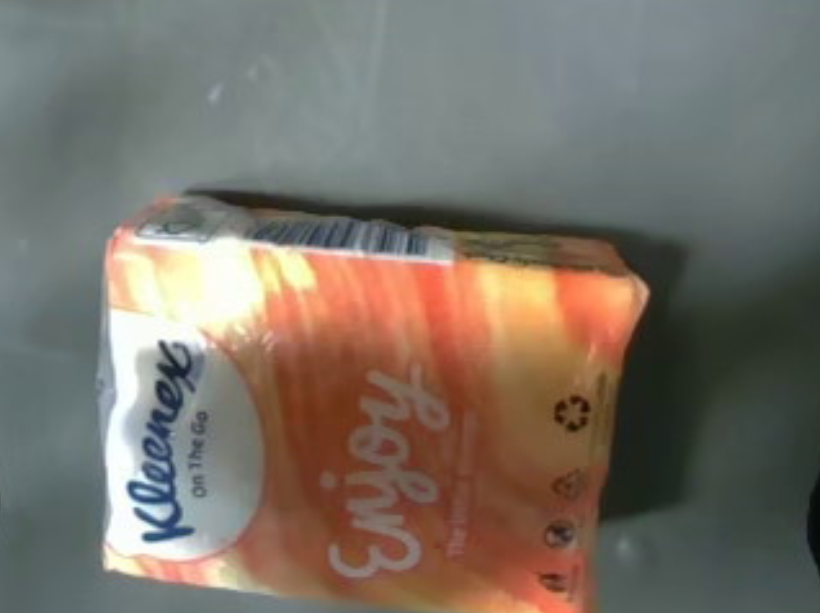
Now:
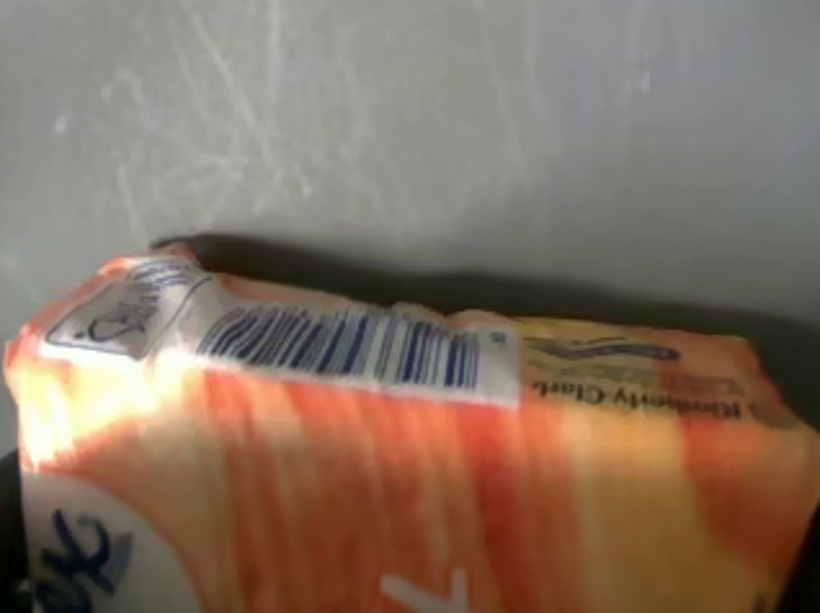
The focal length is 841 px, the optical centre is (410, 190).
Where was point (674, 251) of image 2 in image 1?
[641, 199]
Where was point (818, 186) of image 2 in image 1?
[735, 159]
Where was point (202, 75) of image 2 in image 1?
[323, 65]
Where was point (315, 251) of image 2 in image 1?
[395, 192]
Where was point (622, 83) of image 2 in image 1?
[612, 85]
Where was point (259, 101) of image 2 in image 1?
[363, 85]
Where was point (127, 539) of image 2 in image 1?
moved
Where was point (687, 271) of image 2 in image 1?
[649, 213]
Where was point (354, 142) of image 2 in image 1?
[428, 117]
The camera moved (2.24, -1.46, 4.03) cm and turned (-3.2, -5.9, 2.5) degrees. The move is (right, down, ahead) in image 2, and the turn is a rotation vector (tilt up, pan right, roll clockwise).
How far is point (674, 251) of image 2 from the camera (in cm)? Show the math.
Match in image 1: (641, 199)
Lens distortion: small
With the camera's turn undone = (641, 199) rotated by (3.2, 5.9, -2.5) degrees = (737, 139)
Parallax in y = 139 − 251 = -112 px
Pixels from centre = 139 − 190 = -51 px
Depth = (focal length × move down − pixels from centre × move ahead) / parallax = (841 × (-1.46) − (-51) × 4.03) / (-112) = (-1227.86 − (-205.53)) / (-112) = -1022.33 / (-112) = 9.1 cm
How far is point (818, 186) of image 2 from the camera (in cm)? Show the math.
Match in image 1: (735, 159)
Lens distortion: small
With the camera's turn undone = (735, 159) rotated by (3.2, 5.9, -2.5) degrees = (838, 92)
Parallax in y = 92 − 186 = -94 px
Pixels from centre = 92 − 190 = -98 px
Depth = (focal length × move down − pixels from centre × move ahead) / parallax = (841 × (-1.46) − (-98) × 4.03) / (-94) = (-1227.86 − (-394.94)) / (-94) = -832.92 / (-94) = 8.9 cm
